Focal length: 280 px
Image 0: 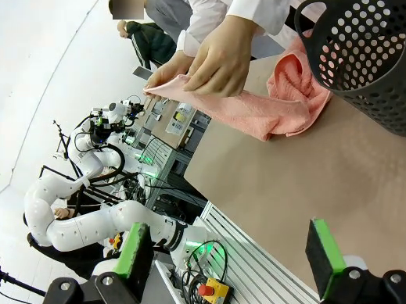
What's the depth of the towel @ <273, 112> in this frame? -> ~0.65 m
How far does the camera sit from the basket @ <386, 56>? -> ~0.47 m
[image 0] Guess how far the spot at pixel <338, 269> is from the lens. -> ~0.10 m
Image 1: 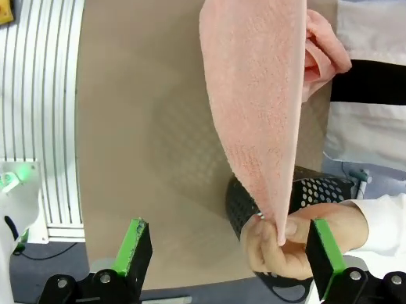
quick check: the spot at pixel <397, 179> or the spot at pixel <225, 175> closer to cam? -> the spot at pixel <225, 175>
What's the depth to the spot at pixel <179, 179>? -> ~0.62 m
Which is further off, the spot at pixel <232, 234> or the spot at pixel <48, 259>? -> the spot at pixel <48, 259>
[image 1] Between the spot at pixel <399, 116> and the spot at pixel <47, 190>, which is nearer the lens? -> the spot at pixel <399, 116>
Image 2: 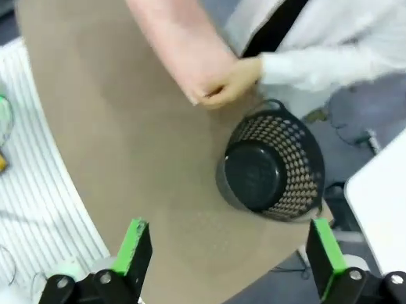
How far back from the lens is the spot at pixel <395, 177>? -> ~0.88 m
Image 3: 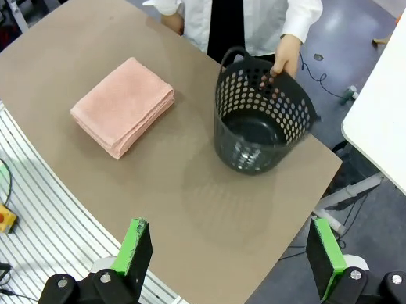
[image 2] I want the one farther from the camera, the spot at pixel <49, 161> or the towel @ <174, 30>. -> the spot at pixel <49, 161>
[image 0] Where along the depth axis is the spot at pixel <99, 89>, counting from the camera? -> ~3.74 m
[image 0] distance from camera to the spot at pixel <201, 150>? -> ~1.22 m
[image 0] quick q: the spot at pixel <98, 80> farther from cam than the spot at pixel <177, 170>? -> yes
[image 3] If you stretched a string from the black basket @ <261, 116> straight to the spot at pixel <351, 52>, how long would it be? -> ~1.95 m
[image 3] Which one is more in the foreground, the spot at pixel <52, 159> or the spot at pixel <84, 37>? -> the spot at pixel <52, 159>
